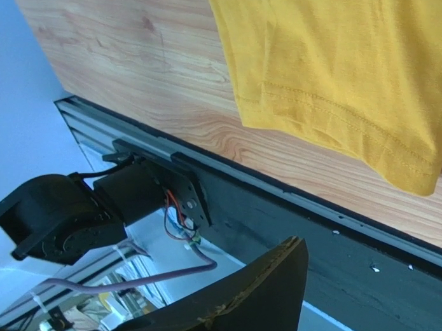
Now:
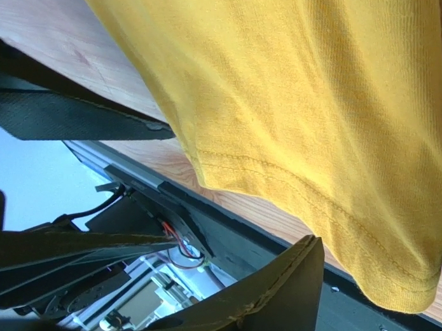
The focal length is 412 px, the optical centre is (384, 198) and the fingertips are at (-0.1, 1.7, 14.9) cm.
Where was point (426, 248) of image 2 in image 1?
[437, 136]
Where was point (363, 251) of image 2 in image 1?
[388, 150]
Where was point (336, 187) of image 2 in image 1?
[372, 107]
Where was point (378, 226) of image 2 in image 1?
[402, 131]
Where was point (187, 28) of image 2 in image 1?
out of view
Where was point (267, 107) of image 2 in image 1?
[332, 46]
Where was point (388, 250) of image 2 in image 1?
[408, 145]
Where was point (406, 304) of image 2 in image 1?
[416, 186]
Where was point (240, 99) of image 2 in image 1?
[312, 40]
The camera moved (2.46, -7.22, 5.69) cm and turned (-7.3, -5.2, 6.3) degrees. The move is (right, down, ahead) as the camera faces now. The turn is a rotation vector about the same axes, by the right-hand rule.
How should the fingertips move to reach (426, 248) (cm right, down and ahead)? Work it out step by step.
Same point in image 1: (437, 136)
Lens distortion: small
Without the rotation = (437, 136) rotated by (7.3, 5.2, -6.3) degrees = (467, 72)
Shift in y = 72 - 248 = -176 px
Pixels from centre = 72 - 198 = -126 px
Depth = (focal length * move down - pixels from centre * move ahead) / shift = (412 * (-7.22) - (-126) * 5.69) / (-176) = (-2974.64 - (-716.94)) / (-176) = -2257.7 / (-176) = 12.8 cm
Right of the camera = (x - centre x) * depth / focal length = (426 - 384) * 12.8 / 412 = 1.3 cm
Down from the camera = (y - centre y) * depth / focal length = (248 - 198) * 12.8 / 412 = 1.6 cm
From the fingertips = (right, down, depth) - fingertips = (1.3, 1.6, 12.8) - (-0.1, 1.7, 14.9) = (1.4, -0.1, -2.1) cm
Between the fingers? maybe
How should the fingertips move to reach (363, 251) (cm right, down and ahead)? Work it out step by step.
Same point in image 1: (388, 150)
Lens distortion: small
Without the rotation = (388, 150) rotated by (7.3, 5.2, -6.3) degrees = (418, 93)
Shift in y = 93 - 251 = -158 px
Pixels from centre = 93 - 198 = -105 px
Depth = (focal length * move down - pixels from centre * move ahead) / shift = (412 * (-7.22) - (-105) * 5.69) / (-158) = (-2974.64 - (-597.45)) / (-158) = -2377.19 / (-158) = 15.0 cm
Right of the camera = (x - centre x) * depth / focal length = (363 - 384) * 15.0 / 412 = -0.8 cm
Down from the camera = (y - centre y) * depth / focal length = (251 - 198) * 15.0 / 412 = 1.9 cm
From the fingertips = (right, down, depth) - fingertips = (-0.8, 1.9, 15.0) - (-0.1, 1.7, 14.9) = (-0.7, 0.2, 0.1) cm
Between the fingers? yes
